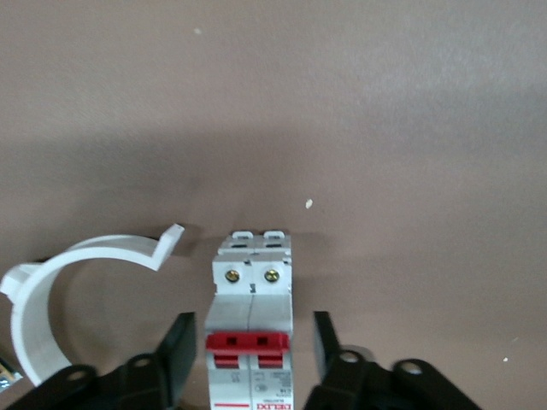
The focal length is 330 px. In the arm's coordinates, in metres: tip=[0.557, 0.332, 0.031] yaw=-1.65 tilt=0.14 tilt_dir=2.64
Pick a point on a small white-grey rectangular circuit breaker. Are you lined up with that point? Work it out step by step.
Small white-grey rectangular circuit breaker: at (251, 324)
Where the gripper would land: (253, 326)
Gap right in the image ~ 0.003 m
Gap up in the image ~ 0.016 m
Image right, in the arm's axes = (cos(yaw), sin(yaw)) = (cos(-1.65), sin(-1.65)) = (-0.079, -0.997)
Image up, in the arm's axes = (-sin(yaw), cos(yaw)) = (0.997, -0.079)
Move = gap right * image right + gap up * image up = 0.003 * (-0.079, -0.997) + 0.016 * (0.997, -0.079) = (0.016, -0.004) m
Goal = tip + move = (0.557, 0.332) + (0.016, -0.004) = (0.573, 0.328) m
Length of the move = sqrt(0.016**2 + (-0.004)**2) = 0.016 m
Lined up (within 0.02 m)? 0.016 < 0.02, so yes
